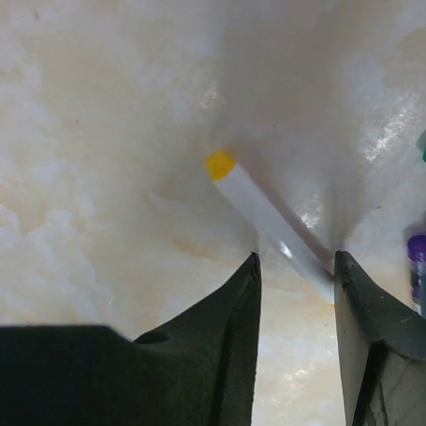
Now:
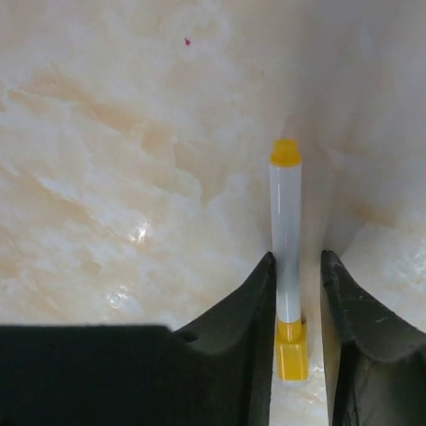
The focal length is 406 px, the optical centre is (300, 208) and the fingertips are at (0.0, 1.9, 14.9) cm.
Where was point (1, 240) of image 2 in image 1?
out of view
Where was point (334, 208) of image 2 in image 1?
[159, 242]
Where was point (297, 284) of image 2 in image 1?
[128, 307]
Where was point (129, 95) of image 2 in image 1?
out of view
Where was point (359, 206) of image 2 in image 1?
[182, 242]
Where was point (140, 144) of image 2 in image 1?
out of view
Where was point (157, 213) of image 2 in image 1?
out of view
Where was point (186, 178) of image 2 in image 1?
[0, 210]
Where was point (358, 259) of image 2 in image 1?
[183, 286]
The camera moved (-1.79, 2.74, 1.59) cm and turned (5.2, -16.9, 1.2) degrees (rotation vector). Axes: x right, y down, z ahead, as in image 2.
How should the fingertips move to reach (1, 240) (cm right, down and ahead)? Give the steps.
Match in image 1: out of view, so can't triangulate
Depth by eye ≈ 18.8 cm
Right of the camera ≈ -14.1 cm
Down from the camera ≈ 1.5 cm
Offset = (right, down, depth) − fingertips = (-14.1, 1.5, 18.8) − (0.0, 1.9, 14.9) = (-14.1, -0.4, 3.9) cm
Between the fingers? no
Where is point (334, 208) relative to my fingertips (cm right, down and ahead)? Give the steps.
Match in image 1: (159, 242)
Lens distortion: small
Corrected for the turn = (159, 242) rotated by (-5.2, 16.9, -1.2) degrees = (284, 278)
Shift in y = 278 − 208 = 70 px
Pixels from centre = 278 − 208 = 70 px
Depth = (focal length × move down − pixels from centre × move ahead) ÷ shift = (406 × 2.74 − 70 × 1.59) ÷ 70 = (1112.44 − 111.3) ÷ 70 = 1001.14 ÷ 70 = 14.3 cm
Right of the camera = (x − centre x) × depth ÷ focal length = (334 − 300) × 14.3 ÷ 406 = 1.2 cm
Down from the camera = (y − centre y) × depth ÷ focal length = (208 − 208) × 14.3 ÷ 406 = 0.0 cm
Offset = (right, down, depth) − fingertips = (1.2, 0.0, 14.3) − (0.0, 1.9, 14.9) = (1.2, -1.9, -0.6) cm
Between the fingers? maybe
